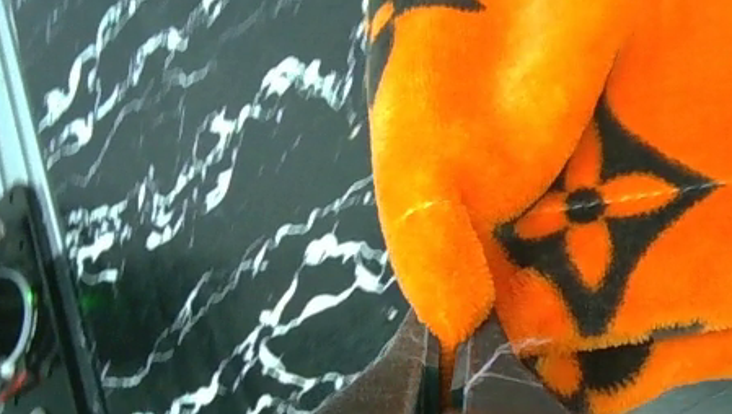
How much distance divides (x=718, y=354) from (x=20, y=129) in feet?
1.83

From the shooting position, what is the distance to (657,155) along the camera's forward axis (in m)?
0.17

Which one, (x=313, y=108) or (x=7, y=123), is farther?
(x=7, y=123)

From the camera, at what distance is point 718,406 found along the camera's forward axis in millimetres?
242

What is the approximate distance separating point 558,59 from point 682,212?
47mm

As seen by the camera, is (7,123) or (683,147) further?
(7,123)

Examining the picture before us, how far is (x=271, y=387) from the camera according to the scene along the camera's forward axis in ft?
1.25

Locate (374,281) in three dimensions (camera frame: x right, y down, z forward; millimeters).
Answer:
(5, 37, 351)

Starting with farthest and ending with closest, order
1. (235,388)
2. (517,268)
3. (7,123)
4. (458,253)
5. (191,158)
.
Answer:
(7,123) > (191,158) > (235,388) > (517,268) > (458,253)

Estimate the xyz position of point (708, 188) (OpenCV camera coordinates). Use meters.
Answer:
(0.084, -0.005, 0.162)

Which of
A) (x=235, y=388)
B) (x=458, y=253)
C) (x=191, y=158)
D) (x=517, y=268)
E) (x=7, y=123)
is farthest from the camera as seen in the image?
(x=7, y=123)

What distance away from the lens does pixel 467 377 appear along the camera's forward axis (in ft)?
0.32

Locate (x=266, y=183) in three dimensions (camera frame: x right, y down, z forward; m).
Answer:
(-0.053, -0.013, 0.409)

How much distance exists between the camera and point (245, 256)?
16.09 inches

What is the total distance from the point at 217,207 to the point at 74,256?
0.447 feet

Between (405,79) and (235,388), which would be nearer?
(405,79)

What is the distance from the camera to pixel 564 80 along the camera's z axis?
160 millimetres

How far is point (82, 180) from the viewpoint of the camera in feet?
1.71

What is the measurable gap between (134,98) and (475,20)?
37.2cm

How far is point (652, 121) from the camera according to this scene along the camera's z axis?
174 mm

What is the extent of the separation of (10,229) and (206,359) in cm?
22.4

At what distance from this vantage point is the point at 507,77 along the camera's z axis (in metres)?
0.16

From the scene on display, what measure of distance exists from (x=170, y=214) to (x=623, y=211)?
1.123 feet
